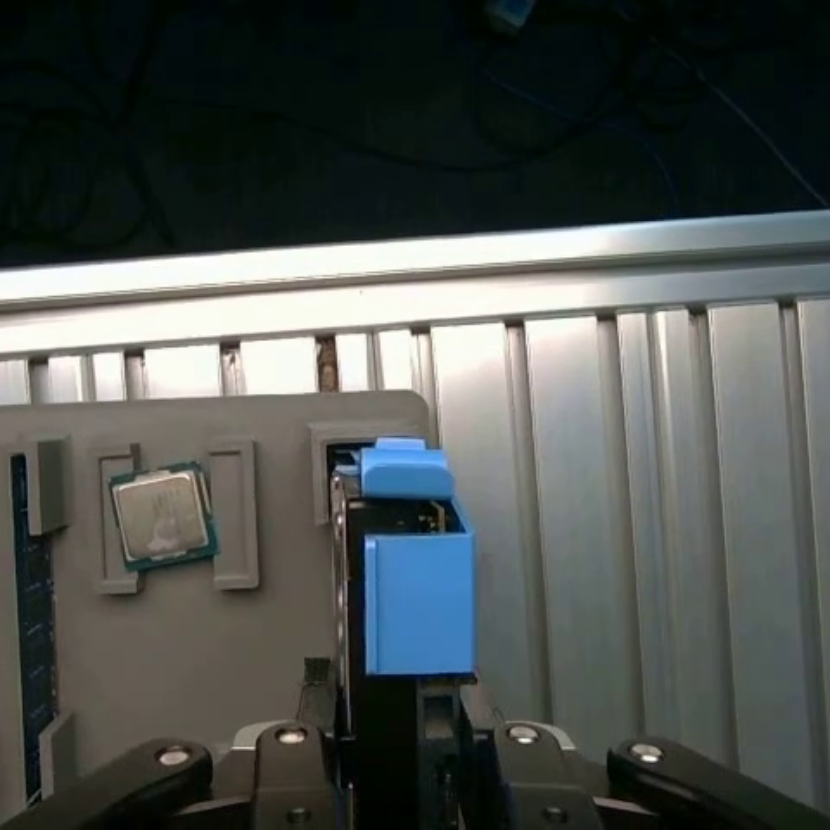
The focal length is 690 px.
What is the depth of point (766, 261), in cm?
29.4
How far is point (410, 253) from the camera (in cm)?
28.8
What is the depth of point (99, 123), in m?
1.100
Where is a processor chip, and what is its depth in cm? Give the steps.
Location: (161, 505)
Edge pixels: (117, 525), (209, 506)
Size in the image = sqrt((209 - 117)**2 + (525 - 506)**2) = 94 px
Actual size ~ 3.7 cm
Distance from the camera = focal length * actual size / size in the image = 690 * 3.7 / 94 = 27.2 cm
